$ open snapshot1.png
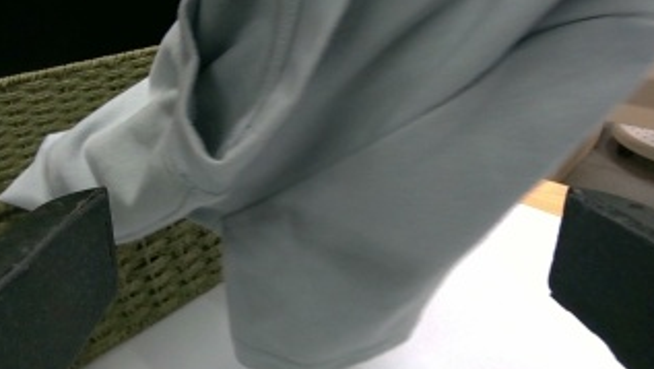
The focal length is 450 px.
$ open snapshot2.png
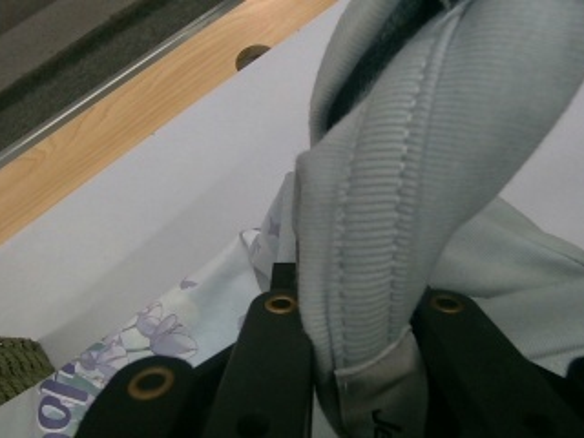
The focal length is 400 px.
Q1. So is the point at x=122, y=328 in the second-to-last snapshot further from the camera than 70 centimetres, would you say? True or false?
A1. false

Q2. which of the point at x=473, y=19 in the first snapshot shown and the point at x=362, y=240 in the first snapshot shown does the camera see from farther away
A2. the point at x=362, y=240 in the first snapshot shown

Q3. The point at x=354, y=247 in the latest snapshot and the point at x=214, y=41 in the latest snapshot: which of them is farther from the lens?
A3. the point at x=214, y=41 in the latest snapshot

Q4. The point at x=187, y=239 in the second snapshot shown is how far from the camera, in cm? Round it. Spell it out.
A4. thirty-seven centimetres

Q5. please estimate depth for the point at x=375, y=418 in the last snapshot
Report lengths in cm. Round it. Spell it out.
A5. seven centimetres

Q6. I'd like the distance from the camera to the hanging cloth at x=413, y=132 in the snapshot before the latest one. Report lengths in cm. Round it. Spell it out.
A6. thirteen centimetres

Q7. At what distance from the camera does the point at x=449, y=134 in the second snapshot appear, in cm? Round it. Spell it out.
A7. six centimetres

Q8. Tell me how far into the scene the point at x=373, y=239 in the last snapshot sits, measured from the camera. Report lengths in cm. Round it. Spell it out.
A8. seven centimetres

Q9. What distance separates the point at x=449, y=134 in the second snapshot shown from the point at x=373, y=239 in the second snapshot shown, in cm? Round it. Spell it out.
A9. two centimetres

